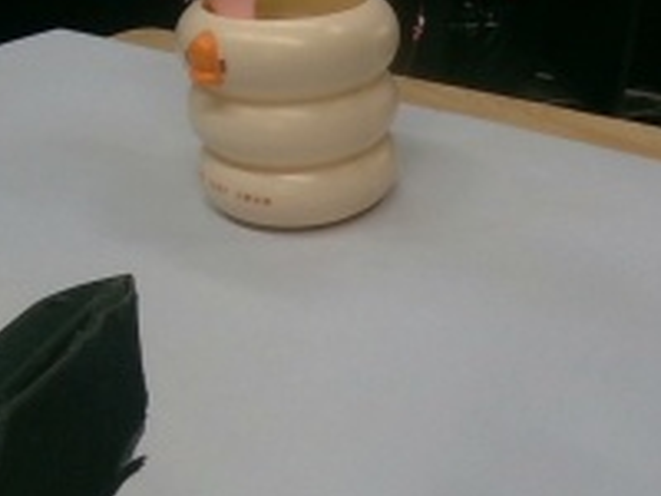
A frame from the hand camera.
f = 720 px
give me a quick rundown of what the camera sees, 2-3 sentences A rounded, cream-coloured holder made of stacked rings stands on a pale surface, with its top cut off by the frame. A dark green, pointed shape pokes in at the lower left. Behind the surface there's a light wood-coloured edge and a dark background.
How far apart are point (378,279) and point (599,434) in real space, point to point, in cm? 11.8
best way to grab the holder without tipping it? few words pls Grip its sides gently, keep upright
camera to point (378,279) distance pls
Answer in cm. 31.6
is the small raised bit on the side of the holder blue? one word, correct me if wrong Orange
Of the cup at (292,104) and point (593,451), which sits deeper in the scene? cup at (292,104)
Estimate how far the cup at (292,104) lies from point (14,84) in the physical scene. Answer in cm. 33.2
